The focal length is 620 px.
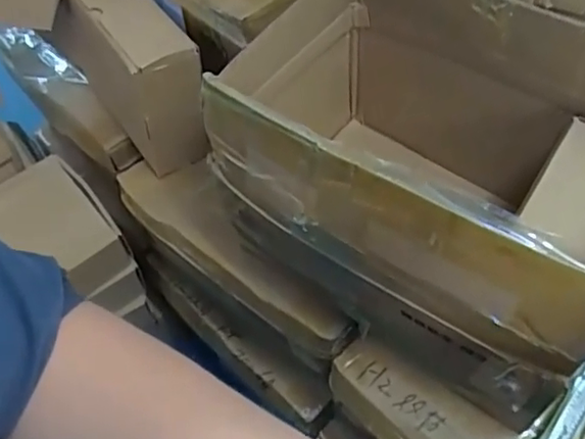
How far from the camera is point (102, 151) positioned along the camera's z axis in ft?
2.67

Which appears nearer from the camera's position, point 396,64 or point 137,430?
point 137,430

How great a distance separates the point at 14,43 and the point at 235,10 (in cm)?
46.4

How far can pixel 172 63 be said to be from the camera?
2.063 feet

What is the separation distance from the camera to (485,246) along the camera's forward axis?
0.41 metres

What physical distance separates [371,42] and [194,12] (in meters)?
0.20

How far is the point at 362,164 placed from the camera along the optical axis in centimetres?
42.6

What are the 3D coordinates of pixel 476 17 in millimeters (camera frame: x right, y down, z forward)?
(164, -180, 537)

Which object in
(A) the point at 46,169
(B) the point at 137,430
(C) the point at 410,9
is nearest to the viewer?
(B) the point at 137,430

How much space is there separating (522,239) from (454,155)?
1.220 ft

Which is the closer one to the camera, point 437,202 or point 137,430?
point 137,430

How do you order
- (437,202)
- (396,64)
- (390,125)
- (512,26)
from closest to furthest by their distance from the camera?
(437,202) < (512,26) < (396,64) < (390,125)

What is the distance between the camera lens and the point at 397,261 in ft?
1.52

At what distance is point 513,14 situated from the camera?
1.648ft

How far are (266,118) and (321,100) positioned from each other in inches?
12.15

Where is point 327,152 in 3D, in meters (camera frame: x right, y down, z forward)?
(0.025, -0.048, 0.437)

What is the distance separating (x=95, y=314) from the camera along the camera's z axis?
0.36 m

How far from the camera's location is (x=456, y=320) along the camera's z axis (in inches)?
18.24

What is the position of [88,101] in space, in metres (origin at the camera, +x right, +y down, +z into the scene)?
(-0.295, -0.172, 0.901)

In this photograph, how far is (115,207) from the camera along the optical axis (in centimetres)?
97.4

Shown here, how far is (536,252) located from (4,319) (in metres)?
0.30

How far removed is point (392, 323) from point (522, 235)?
23.4 cm
